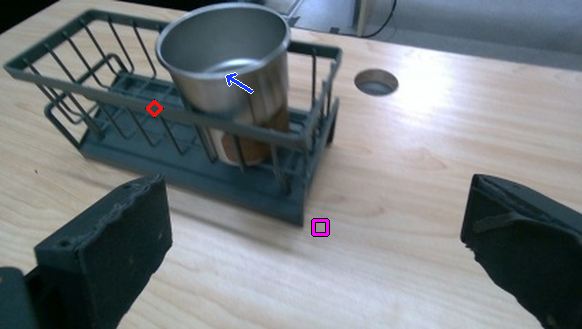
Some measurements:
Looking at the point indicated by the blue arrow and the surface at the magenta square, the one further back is the surface at the magenta square.
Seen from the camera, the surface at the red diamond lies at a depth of 19 centimeters.
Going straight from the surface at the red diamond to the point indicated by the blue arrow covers 7 centimeters.
